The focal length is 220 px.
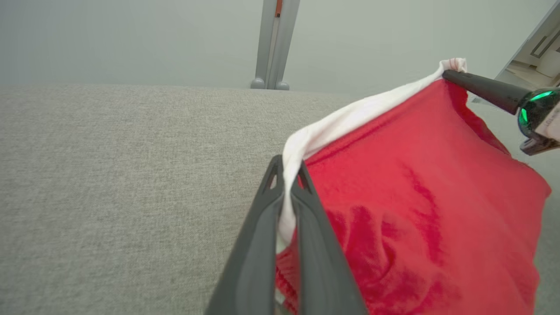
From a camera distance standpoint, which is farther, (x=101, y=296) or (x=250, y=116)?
(x=250, y=116)

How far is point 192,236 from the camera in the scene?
4.87 inches

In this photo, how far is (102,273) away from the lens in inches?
4.02

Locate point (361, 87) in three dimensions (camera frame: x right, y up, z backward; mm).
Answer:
(261, 202, -681)

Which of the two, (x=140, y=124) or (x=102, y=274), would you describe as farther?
(x=140, y=124)

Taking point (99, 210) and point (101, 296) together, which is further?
point (99, 210)

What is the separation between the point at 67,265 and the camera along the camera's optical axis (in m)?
0.10

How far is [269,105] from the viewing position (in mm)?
256

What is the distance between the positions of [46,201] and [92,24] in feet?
1.55

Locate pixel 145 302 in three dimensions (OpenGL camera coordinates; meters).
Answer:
(-0.063, -0.072, -0.098)

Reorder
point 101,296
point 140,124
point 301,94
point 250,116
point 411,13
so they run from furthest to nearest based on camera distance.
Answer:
point 411,13, point 301,94, point 250,116, point 140,124, point 101,296

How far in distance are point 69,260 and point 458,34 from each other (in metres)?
0.93

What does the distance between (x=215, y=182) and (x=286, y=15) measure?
48.3 centimetres

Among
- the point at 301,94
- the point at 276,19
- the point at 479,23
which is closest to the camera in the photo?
the point at 301,94

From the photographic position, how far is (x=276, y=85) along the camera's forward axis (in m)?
0.61

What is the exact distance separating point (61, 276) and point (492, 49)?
1115 millimetres

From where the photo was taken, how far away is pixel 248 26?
495mm

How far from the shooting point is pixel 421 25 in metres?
0.58

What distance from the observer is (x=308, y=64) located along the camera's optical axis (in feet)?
1.93

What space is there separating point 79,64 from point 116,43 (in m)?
0.10

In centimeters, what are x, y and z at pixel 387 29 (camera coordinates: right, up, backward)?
(29.0, 32.7, -56.6)

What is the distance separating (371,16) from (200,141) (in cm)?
56.8

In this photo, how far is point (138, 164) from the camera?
0.503ft
